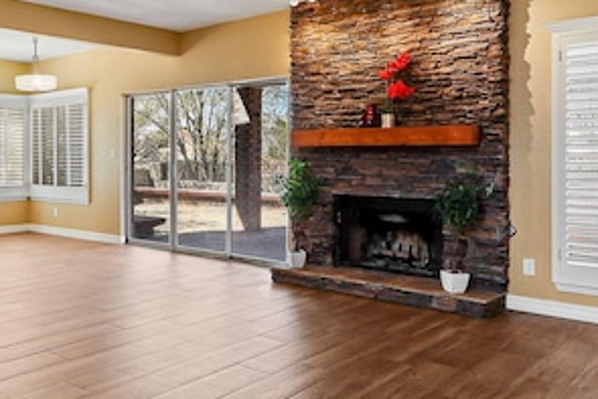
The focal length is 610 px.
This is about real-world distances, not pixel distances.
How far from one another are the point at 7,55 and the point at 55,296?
5.34 m

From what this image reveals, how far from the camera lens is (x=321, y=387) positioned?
136 inches

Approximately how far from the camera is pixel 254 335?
14.3 ft

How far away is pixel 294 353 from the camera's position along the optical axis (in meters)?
4.00

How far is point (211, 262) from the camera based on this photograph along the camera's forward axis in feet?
23.8

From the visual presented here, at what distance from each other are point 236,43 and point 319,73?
1410mm

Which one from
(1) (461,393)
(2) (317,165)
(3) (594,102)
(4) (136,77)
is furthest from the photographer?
(4) (136,77)

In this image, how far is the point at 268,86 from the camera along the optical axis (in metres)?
7.01

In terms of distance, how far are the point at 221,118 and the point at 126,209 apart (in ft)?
7.16

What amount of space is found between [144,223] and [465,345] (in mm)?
5285

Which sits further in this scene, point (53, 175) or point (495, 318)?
point (53, 175)

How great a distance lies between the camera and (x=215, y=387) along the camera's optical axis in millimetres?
3364

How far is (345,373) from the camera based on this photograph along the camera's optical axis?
3.68 m

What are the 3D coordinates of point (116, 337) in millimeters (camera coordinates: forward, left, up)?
(4177, 1281, -951)

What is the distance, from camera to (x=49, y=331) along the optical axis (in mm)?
4252

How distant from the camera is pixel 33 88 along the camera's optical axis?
24.2 feet

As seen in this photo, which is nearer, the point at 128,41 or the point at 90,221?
the point at 128,41

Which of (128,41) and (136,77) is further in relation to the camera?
(136,77)

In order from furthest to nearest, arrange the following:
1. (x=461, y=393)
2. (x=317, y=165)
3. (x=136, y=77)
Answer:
(x=136, y=77) → (x=317, y=165) → (x=461, y=393)

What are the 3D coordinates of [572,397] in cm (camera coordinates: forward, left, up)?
(351, -138, -102)

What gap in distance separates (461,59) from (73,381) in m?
3.99

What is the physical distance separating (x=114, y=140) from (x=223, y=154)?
82.4 inches

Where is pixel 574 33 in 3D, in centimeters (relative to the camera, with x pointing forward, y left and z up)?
(499, -208, 130)
